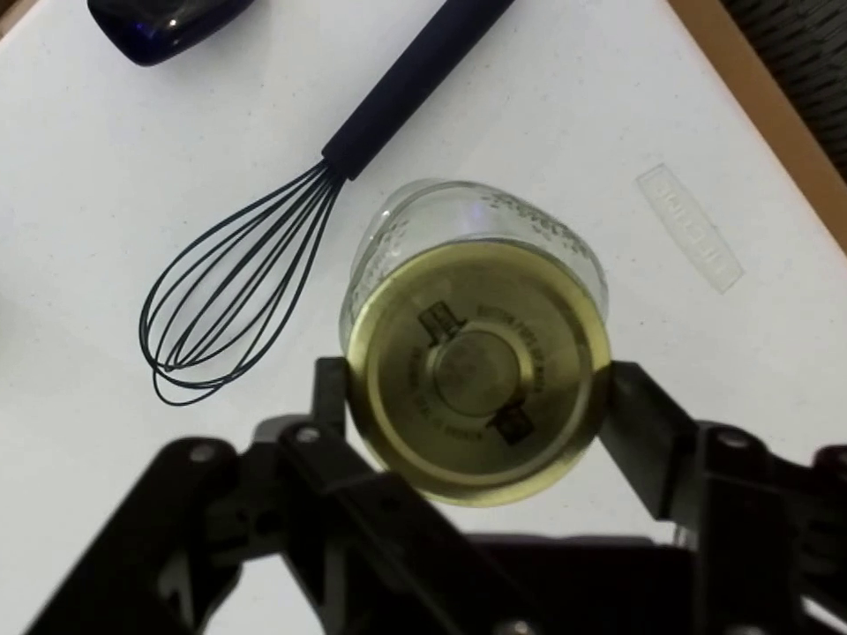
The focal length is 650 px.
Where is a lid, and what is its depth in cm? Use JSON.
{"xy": [478, 349], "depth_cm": 15.5}
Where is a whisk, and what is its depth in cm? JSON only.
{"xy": [219, 310], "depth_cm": 35.4}
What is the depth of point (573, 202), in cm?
33.5
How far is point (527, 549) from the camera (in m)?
0.095
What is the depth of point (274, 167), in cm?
33.8
